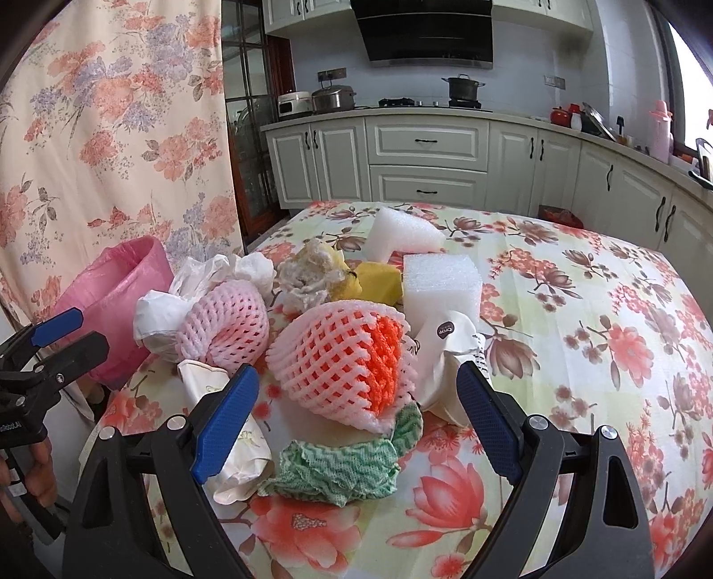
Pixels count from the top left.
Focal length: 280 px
Depth to the spot at (403, 475), please. In centimeters, please. Tell me briefly.

14.9 cm or so.

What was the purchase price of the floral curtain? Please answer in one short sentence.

The price of the curtain cannot be determined from the photo.

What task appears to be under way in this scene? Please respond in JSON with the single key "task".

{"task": "clearing discarded items from a table"}

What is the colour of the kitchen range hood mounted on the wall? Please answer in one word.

Black

What is the distance between the camera and the crumpled white paper cup located at (446, 356), in centimeters? Tell me briefly.

About 16.6 cm.

